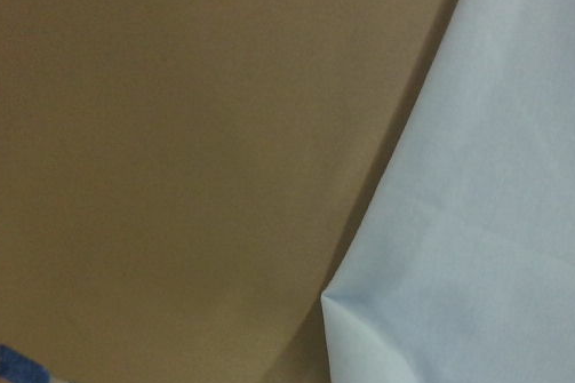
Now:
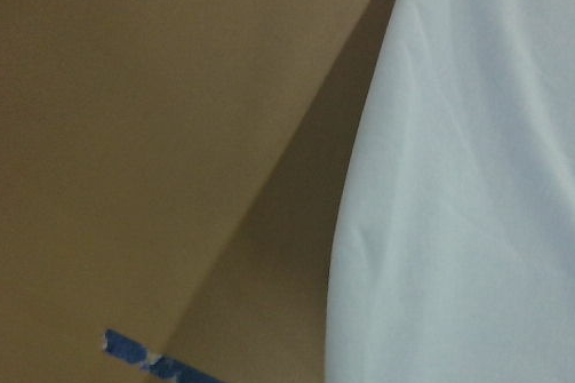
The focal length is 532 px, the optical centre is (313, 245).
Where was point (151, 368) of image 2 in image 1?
out of view
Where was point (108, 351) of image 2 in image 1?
out of view
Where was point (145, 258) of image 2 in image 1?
[56, 257]
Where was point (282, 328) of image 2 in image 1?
[229, 360]
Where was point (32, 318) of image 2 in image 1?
out of view
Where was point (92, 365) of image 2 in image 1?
out of view
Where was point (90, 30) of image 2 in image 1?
out of view
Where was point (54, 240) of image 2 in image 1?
out of view
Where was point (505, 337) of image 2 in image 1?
out of view
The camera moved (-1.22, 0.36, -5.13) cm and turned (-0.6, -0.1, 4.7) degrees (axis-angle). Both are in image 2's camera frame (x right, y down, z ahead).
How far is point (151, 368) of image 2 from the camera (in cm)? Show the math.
Same point in image 1: out of view, so can't triangulate
Depth ≈ 23.2 cm
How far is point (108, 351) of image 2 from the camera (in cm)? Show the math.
Same point in image 1: out of view, so can't triangulate
Depth ≈ 22.8 cm
